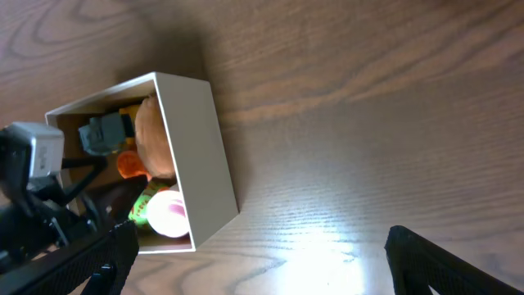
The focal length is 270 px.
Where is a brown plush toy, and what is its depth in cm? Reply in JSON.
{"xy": [153, 150], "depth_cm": 29.4}
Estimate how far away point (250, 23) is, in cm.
33.0
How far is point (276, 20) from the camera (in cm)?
31.8
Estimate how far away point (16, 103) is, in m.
0.52
